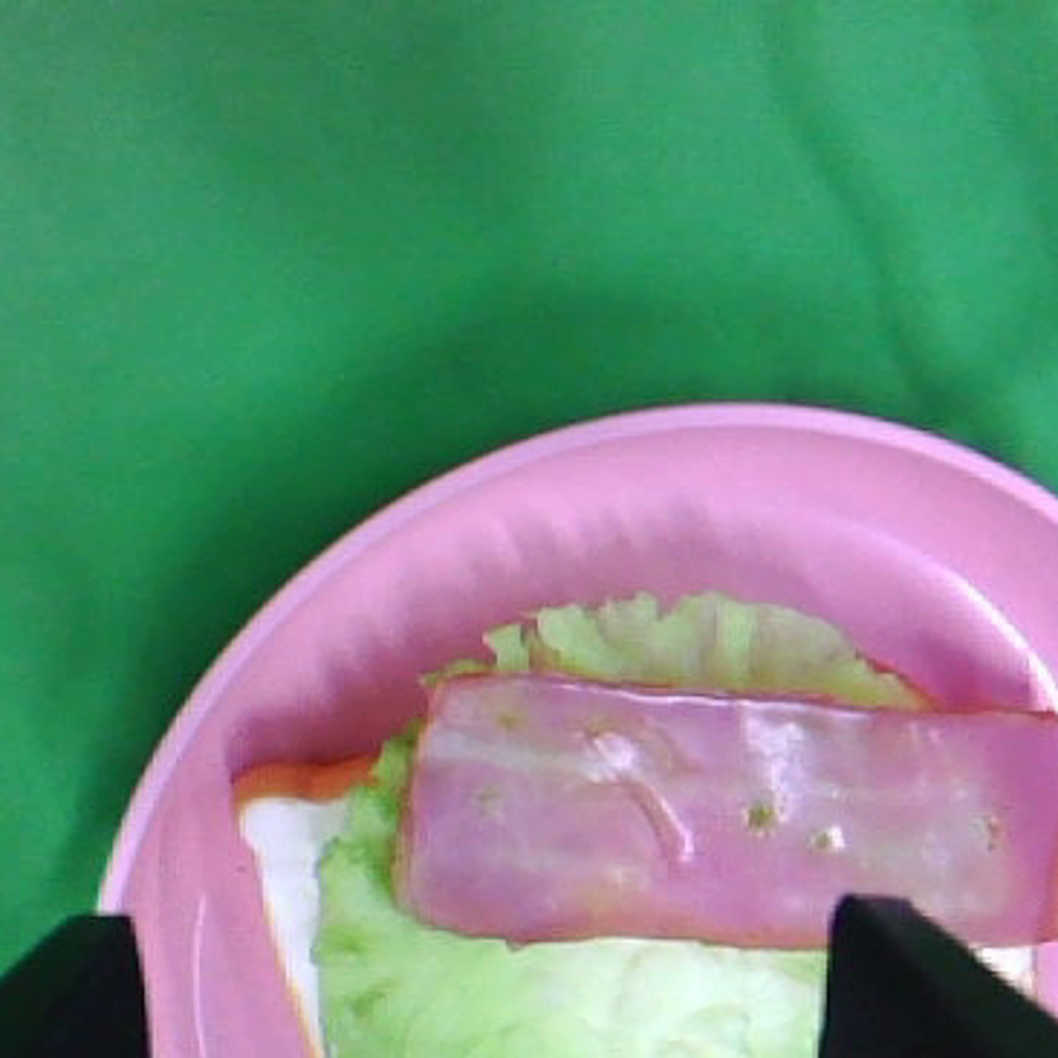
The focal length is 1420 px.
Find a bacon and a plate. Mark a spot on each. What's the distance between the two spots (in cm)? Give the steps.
Bacon: pixel (576, 810), depth ≈ 23.3 cm
Plate: pixel (955, 570), depth ≈ 25.7 cm
Gap in the image plane ≈ 8.0 cm
Depth gap = 25.7 - 23.3 = 2.4 cm
Total distance = √(gap in the image plane² + depth gap²) = √(8.0² + 2.4²) = 8.4 cm
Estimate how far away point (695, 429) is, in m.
0.227
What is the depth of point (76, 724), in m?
0.251
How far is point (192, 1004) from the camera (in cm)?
24.5
